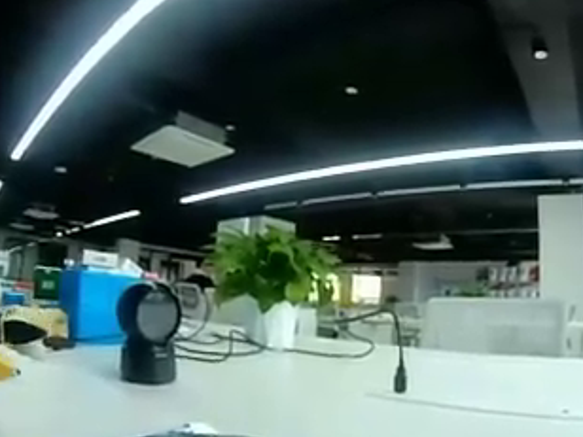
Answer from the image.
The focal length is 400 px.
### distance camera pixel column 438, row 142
13.3 feet

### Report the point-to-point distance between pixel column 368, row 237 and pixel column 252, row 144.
6.7 feet

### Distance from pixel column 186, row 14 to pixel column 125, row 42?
2.2 feet

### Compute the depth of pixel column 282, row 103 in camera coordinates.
12.4 feet

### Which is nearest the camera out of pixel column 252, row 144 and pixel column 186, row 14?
Pixel column 186, row 14

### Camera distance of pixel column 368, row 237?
17.7 feet

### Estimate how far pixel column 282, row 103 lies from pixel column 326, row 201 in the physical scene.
6.1 feet

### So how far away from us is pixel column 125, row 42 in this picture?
9.7 feet

